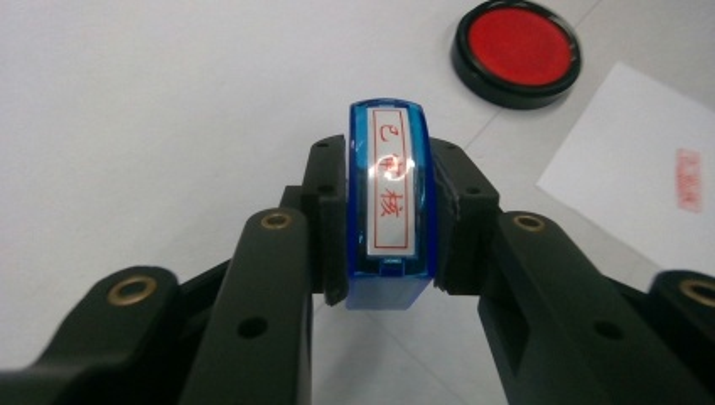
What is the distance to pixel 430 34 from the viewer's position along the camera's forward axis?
212 mm

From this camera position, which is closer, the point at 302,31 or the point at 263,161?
the point at 263,161

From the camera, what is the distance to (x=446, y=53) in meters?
0.207

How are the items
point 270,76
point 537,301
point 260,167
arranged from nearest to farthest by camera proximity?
point 537,301 < point 260,167 < point 270,76

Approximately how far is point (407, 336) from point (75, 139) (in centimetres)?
17.9

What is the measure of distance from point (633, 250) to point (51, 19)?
1.062 ft

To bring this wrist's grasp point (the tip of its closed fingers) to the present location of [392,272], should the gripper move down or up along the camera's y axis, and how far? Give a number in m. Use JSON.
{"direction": "down", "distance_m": 0.023}

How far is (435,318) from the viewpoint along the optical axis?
14.9cm

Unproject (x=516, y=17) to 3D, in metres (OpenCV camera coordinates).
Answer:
(0.089, -0.104, 0.203)

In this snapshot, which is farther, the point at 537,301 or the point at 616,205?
the point at 616,205

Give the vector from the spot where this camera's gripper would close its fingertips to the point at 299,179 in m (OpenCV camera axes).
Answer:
(-0.032, -0.006, 0.063)

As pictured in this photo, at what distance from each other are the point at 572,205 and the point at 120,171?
212mm

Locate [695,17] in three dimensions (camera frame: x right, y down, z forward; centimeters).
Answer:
(21.1, -11.6, 22.8)

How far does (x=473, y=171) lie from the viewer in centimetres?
9.7

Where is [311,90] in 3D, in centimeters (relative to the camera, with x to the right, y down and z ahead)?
(-2.4, -5.9, 19.2)

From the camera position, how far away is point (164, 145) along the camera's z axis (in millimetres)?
175

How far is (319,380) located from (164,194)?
105mm

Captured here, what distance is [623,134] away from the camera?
190 mm

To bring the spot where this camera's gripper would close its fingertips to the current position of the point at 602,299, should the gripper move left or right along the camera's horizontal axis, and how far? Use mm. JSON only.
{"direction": "right", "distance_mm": 35}

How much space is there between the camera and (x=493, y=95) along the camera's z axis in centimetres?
18.8

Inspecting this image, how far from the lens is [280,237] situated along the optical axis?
74 mm

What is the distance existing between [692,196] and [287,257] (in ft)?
0.682

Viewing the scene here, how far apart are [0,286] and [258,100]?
133 millimetres

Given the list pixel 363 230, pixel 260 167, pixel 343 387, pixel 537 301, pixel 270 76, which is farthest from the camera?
pixel 270 76

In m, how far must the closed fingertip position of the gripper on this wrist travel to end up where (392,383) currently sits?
0.080

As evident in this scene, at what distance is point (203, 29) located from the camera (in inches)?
8.10

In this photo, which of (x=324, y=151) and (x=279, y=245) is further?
(x=324, y=151)
